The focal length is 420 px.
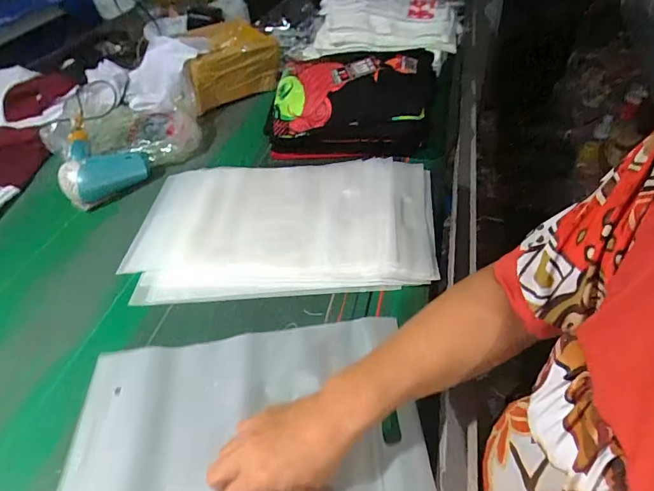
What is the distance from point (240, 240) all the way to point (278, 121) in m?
0.254

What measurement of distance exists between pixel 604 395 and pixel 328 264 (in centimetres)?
36.6

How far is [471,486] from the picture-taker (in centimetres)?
41.9

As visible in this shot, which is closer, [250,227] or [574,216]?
[574,216]

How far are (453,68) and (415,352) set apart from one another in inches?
32.87

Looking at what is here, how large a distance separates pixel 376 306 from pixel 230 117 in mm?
684

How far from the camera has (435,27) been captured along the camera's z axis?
3.102ft

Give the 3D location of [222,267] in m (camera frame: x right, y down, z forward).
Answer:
(-0.149, 0.031, 0.597)

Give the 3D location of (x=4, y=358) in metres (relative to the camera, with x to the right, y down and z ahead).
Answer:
(-0.547, 0.192, 0.711)

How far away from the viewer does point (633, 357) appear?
0.248 metres

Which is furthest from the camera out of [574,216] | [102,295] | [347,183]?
[102,295]

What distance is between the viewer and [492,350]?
1.184 ft

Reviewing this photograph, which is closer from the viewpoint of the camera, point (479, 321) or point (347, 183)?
point (479, 321)

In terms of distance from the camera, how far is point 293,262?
587 millimetres

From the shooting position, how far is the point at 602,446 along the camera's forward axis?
0.260 meters

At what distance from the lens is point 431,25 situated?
0.943 meters

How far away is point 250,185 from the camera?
70.7cm

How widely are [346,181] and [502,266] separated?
1.241 feet

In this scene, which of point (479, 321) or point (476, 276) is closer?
point (479, 321)

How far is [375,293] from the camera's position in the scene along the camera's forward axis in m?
0.559

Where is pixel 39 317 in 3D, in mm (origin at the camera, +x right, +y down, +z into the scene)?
(-509, 128, 740)

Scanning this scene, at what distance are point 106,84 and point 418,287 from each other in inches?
31.69

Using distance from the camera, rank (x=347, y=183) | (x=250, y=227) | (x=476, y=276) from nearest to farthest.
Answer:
1. (x=476, y=276)
2. (x=250, y=227)
3. (x=347, y=183)
